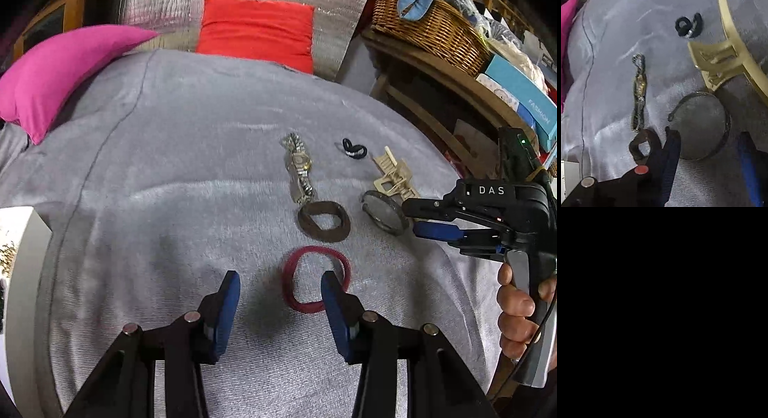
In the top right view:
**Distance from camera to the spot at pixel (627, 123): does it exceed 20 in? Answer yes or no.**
no

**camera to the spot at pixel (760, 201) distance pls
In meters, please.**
0.064 m

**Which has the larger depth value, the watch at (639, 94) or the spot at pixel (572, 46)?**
the spot at pixel (572, 46)

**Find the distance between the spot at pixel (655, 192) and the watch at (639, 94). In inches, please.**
6.6 in

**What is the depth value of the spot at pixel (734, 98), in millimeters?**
144 mm

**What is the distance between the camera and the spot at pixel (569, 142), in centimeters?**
46.9 cm

